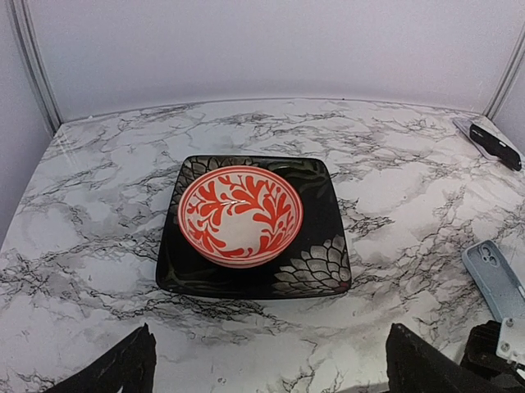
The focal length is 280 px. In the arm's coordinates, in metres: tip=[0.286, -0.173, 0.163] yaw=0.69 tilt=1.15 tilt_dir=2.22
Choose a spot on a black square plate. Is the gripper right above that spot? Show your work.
Black square plate: at (312, 268)
Going straight down, the gripper lands at: (256, 378)
Gap right in the picture ≈ 0.056 m
Gap up in the picture ≈ 0.111 m
Picture right, in the arm's axes = (cos(yaw), sin(yaw)) = (cos(0.69), sin(0.69)) = (0.771, 0.637)
Picture up, in the arm's axes = (-sin(yaw), cos(yaw)) = (-0.637, 0.771)
Move = gap right × picture right + gap up × picture up = 0.056 × (0.771, 0.637) + 0.111 × (-0.637, 0.771) = (-0.028, 0.121) m
Target = tip + move = (0.286, -0.173) + (-0.028, 0.121) = (0.258, -0.052) m
Distance to move = √((-0.028)² + 0.121²) = 0.124 m
Lined up (within 0.02 m)? 0.124 ≥ 0.02, so no
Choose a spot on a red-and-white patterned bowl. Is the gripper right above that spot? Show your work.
Red-and-white patterned bowl: at (239, 214)
Going straight down, the gripper lands at: (256, 378)
Gap right in the picture ≈ -0.022 m
Gap up in the picture ≈ 0.166 m
Picture right, in the arm's axes = (cos(yaw), sin(yaw)) = (cos(0.69), sin(0.69)) = (0.771, 0.637)
Picture up, in the arm's axes = (-sin(yaw), cos(yaw)) = (-0.637, 0.771)
Move = gap right × picture right + gap up × picture up = -0.022 × (0.771, 0.637) + 0.166 × (-0.637, 0.771) = (-0.123, 0.114) m
Target = tip + move = (0.286, -0.173) + (-0.123, 0.114) = (0.163, -0.059) m
Distance to move = √((-0.123)² + 0.114²) = 0.168 m
Lined up (within 0.02 m)? 0.168 ≥ 0.02, so no
